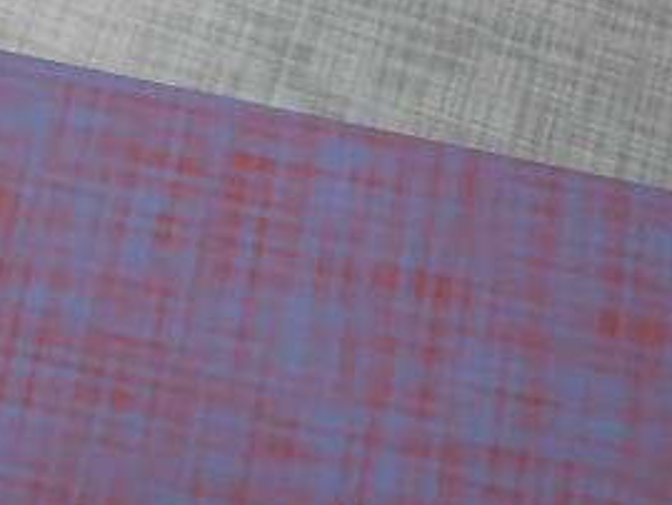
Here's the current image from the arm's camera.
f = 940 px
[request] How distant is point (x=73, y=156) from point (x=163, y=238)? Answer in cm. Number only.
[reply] 2.6
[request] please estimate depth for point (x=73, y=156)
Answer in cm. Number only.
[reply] 19.5
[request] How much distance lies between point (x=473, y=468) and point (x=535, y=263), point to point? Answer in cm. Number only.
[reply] 4.6
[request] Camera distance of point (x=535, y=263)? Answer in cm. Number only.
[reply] 22.0
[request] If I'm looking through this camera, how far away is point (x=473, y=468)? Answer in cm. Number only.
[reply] 20.6
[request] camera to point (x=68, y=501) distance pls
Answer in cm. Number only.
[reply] 18.0
